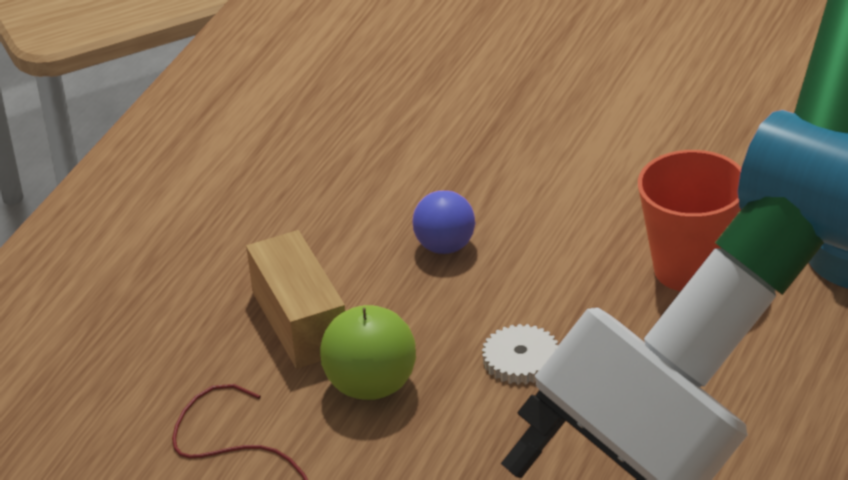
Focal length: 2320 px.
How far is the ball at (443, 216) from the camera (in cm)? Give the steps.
True size ≈ 4.9 cm
Edges: (443, 191), (443, 253)
Size in pixels = 253 - 191 = 62 px
Depth = focal length * true size / size in pixels = 2320 * 4.9 / 62 = 183.4 cm
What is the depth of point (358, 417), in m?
1.695
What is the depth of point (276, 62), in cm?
206.3
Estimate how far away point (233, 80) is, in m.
2.045
